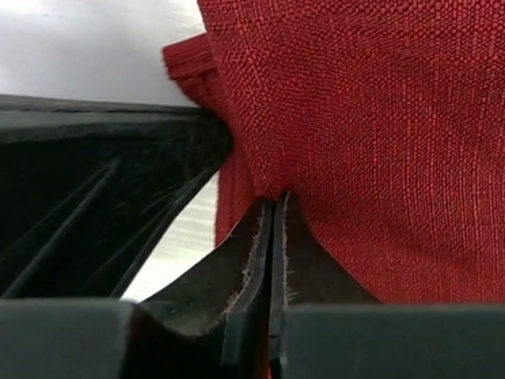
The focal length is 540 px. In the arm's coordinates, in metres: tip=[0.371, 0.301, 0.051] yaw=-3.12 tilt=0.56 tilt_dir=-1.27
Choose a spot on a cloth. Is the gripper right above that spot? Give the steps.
Cloth: pixel (488, 107)
Spot straight below the gripper: (287, 184)
Offset right in the image ≈ 0.054 m
Offset up in the image ≈ 0.030 m
Image right, in the arm's axes = (cos(yaw), sin(yaw)) = (cos(-3.12), sin(-3.12)) = (-1.000, -0.022)
Image up, in the arm's axes = (-sin(yaw), cos(yaw)) = (0.022, -1.000)
Move = offset right · image right + offset up · image up = 0.054 · (-1.000, -0.022) + 0.030 · (0.022, -1.000) = (-0.053, -0.031) m
Target = tip + move = (0.371, 0.301) + (-0.053, -0.031) = (0.318, 0.270) m
Distance to move = √((-0.053)² + (-0.031)²) = 0.061 m
Lined up (within 0.02 m)? 0.061 ≥ 0.02, so no
